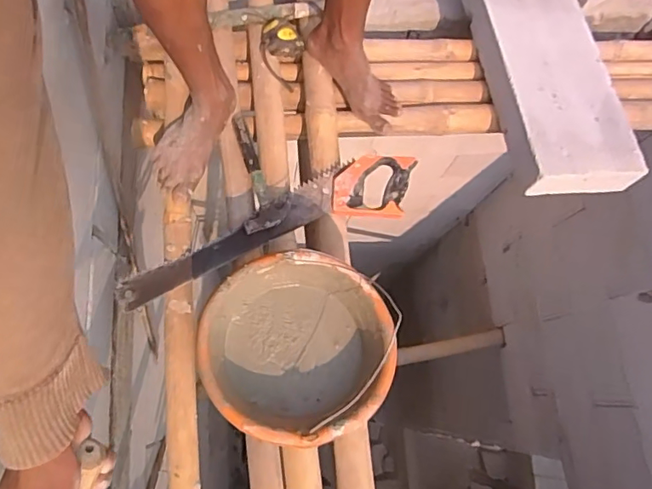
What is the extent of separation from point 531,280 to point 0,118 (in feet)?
6.501

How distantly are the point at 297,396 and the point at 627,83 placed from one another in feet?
3.162

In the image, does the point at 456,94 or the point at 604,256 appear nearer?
the point at 456,94

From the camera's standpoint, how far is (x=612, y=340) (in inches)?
63.88

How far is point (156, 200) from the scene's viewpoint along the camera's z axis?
51.37 inches

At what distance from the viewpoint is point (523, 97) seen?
1003mm

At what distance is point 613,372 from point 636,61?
0.890 meters

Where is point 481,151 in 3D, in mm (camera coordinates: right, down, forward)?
(563, -350, 2017)

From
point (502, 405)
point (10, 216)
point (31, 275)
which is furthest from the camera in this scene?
point (502, 405)

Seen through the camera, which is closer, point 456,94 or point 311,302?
point 311,302

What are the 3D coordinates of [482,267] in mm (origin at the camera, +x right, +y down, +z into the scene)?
(689, 102, 2473)

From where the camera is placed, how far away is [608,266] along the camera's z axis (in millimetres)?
1635

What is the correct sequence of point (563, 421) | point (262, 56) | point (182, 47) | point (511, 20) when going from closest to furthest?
point (182, 47)
point (262, 56)
point (511, 20)
point (563, 421)

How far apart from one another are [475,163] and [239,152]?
54.16 inches

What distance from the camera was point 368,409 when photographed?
0.670 meters

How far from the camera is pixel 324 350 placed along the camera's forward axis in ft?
2.494

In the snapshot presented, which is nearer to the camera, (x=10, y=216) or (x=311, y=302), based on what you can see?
(x=10, y=216)

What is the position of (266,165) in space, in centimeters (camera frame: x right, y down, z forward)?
(-11.2, -14.3, 93.3)

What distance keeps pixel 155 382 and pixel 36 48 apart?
1199 millimetres

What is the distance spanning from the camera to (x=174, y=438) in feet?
2.645

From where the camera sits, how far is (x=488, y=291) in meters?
2.381

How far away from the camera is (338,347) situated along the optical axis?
29.95 inches

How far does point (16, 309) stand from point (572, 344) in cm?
177.4
